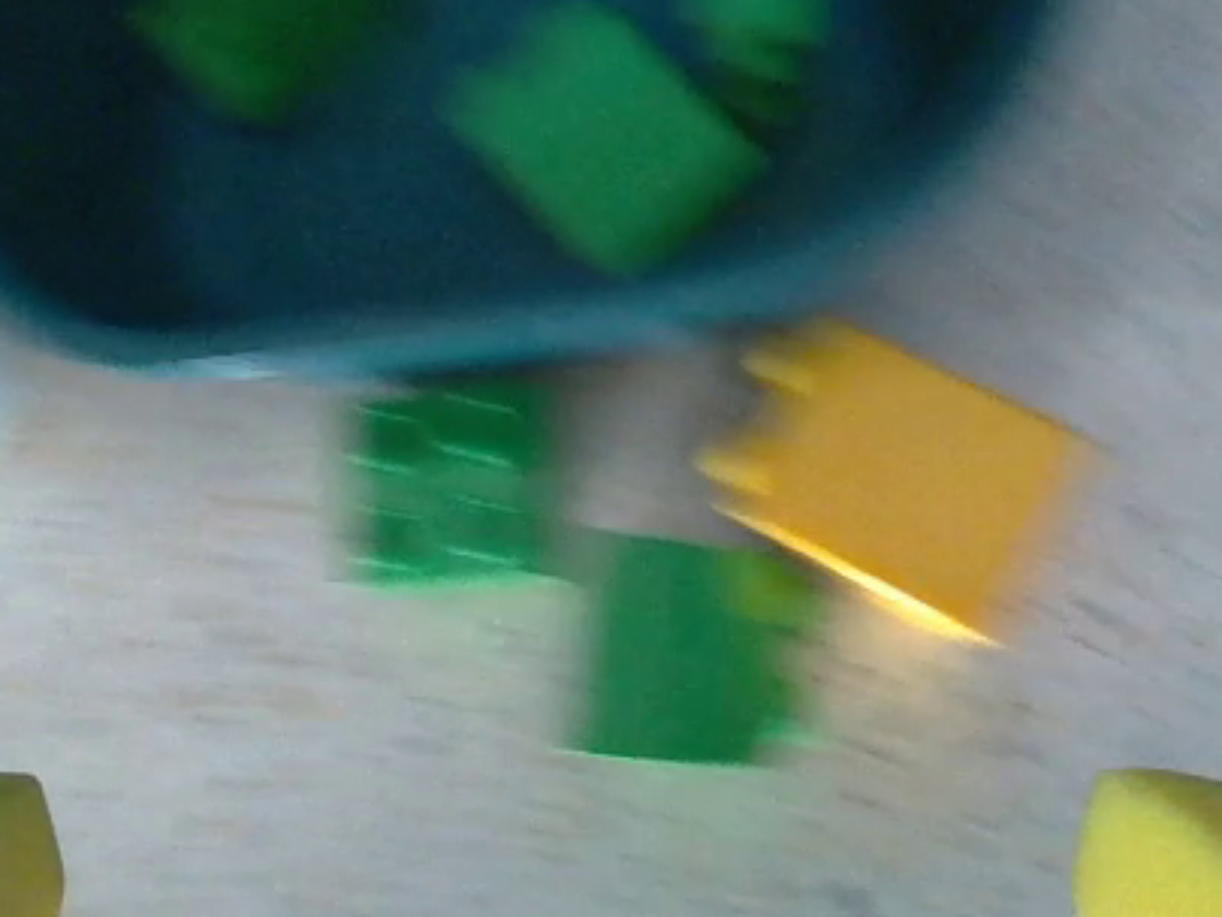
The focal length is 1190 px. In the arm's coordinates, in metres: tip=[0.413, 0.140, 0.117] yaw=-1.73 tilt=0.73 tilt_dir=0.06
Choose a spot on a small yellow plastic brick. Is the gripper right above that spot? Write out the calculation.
Small yellow plastic brick: pixel (879, 466)
Where the gripper would land: (664, 772)
Gap right in the image ≈ 0.032 m
Gap up in the image ≈ 0.042 m
Image right, in the arm's axes = (cos(yaw), sin(yaw)) = (cos(-1.73), sin(-1.73)) = (-0.159, -0.987)
Image up, in the arm's axes = (-sin(yaw), cos(yaw)) = (0.987, -0.159)
Move = gap right * image right + gap up * image up = 0.032 * (-0.159, -0.987) + 0.042 * (0.987, -0.159) = (0.036, -0.038) m
Goal = tip + move = (0.413, 0.140) + (0.036, -0.038) = (0.449, 0.102) m
Distance to move = sqrt(0.036^2 + (-0.038)^2) = 0.052 m
Lined up (within 0.02 m)? 0.052 >= 0.02, so no
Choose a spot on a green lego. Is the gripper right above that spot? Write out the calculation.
Green lego: pixel (617, 155)
Where the gripper would land: (664, 772)
Gap right in the image ≈ -0.005 m
Gap up in the image ≈ 0.096 m
Image right, in the arm's axes = (cos(yaw), sin(yaw)) = (cos(-1.73), sin(-1.73)) = (-0.159, -0.987)
Image up, in the arm's axes = (-sin(yaw), cos(yaw)) = (0.987, -0.159)
Move = gap right * image right + gap up * image up = -0.005 * (-0.159, -0.987) + 0.096 * (0.987, -0.159) = (0.096, -0.010) m
Goal = tip + move = (0.413, 0.140) + (0.096, -0.010) = (0.509, 0.130) m
Distance to move = sqrt(0.096^2 + (-0.010)^2) = 0.097 m
Lined up (within 0.02 m)? 0.097 >= 0.02, so no
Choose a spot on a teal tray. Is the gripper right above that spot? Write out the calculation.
Teal tray: pixel (155, 233)
Where the gripper would land: (664, 772)
Gap right in the image ≈ -0.092 m
Gap up in the image ≈ 0.094 m
Image right, in the arm's axes = (cos(yaw), sin(yaw)) = (cos(-1.73), sin(-1.73)) = (-0.159, -0.987)
Image up, in the arm's axes = (-sin(yaw), cos(yaw)) = (0.987, -0.159)
Move = gap right * image right + gap up * image up = -0.092 * (-0.159, -0.987) + 0.094 * (0.987, -0.159) = (0.107, 0.076) m
Goal = tip + move = (0.413, 0.140) + (0.107, 0.076) = (0.520, 0.216) m
Distance to move = sqrt(0.107^2 + 0.076^2) = 0.131 m
Lined up (within 0.02 m)? 0.131 >= 0.02, so no
